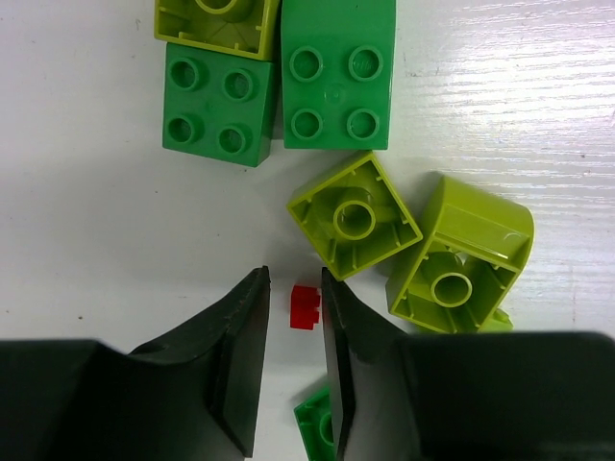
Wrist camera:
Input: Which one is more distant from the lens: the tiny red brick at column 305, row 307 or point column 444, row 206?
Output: the tiny red brick at column 305, row 307
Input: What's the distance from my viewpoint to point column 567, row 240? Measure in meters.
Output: 0.133 m
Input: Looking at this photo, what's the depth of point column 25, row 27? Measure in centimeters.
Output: 12.9 cm
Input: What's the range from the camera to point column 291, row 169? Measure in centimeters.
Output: 13.6 cm
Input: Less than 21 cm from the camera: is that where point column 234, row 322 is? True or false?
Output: true
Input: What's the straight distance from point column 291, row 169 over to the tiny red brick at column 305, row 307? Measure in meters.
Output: 0.055 m
